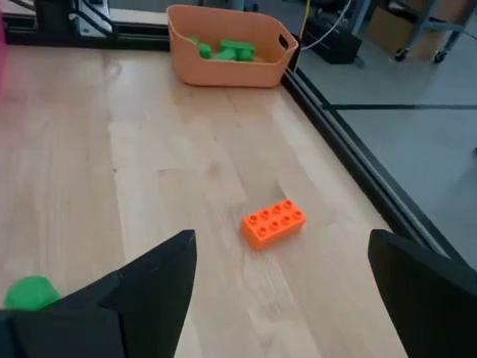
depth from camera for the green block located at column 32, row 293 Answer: Roughly 8.9 in
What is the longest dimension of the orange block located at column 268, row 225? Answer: Roughly 2.5 in
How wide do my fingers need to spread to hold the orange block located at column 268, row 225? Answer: Roughly 1.3 in
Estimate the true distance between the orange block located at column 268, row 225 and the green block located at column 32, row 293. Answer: Roughly 7.9 in
